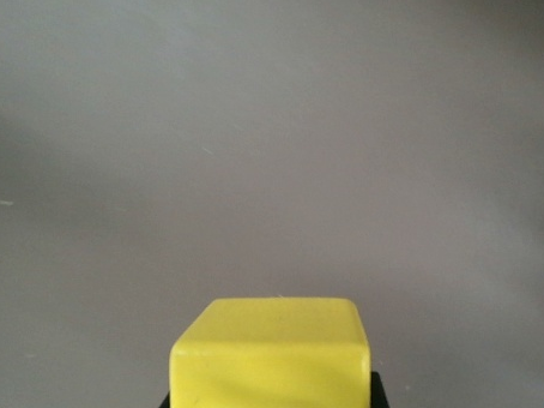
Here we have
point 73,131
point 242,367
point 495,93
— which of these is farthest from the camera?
point 73,131

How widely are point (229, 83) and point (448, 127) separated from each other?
200 mm

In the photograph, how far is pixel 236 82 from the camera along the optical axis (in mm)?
419

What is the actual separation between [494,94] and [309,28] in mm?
174

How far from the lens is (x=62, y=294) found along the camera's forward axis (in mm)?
449

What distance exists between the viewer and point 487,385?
42.8cm

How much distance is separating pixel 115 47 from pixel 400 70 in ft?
0.823

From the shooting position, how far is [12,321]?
456 mm

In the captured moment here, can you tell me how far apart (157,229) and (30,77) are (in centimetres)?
17.2

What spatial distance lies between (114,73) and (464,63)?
309 millimetres

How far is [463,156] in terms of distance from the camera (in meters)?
0.409

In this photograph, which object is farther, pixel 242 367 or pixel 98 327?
pixel 98 327

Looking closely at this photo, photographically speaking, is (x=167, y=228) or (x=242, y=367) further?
(x=167, y=228)

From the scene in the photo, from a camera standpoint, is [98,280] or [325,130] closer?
[325,130]

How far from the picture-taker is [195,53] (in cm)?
41.9

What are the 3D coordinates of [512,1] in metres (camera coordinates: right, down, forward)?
(0.210, -0.177, 0.395)

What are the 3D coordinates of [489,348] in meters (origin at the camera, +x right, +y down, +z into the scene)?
(0.210, 0.140, 0.424)

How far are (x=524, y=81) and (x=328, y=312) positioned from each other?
35.8 centimetres

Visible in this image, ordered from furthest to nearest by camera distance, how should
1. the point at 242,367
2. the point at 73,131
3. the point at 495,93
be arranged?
1. the point at 73,131
2. the point at 495,93
3. the point at 242,367

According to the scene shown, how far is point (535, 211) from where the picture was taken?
1.341 ft

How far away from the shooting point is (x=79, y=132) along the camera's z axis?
43.4 cm

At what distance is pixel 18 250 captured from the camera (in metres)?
0.449

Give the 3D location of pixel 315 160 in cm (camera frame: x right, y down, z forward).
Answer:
(4.0, -3.9, 42.0)
